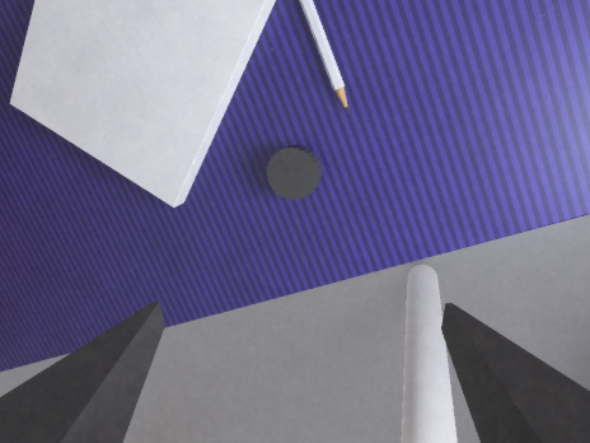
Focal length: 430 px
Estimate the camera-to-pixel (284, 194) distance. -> 41.8cm
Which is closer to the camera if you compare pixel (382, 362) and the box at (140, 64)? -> The box at (140, 64)
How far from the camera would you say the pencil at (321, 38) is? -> 37.7cm
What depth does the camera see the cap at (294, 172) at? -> 40.8cm
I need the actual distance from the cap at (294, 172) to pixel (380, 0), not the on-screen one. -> 16.9cm
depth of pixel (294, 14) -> 38.6cm
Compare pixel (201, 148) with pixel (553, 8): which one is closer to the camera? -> Pixel (553, 8)
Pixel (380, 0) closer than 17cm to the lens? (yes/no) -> No
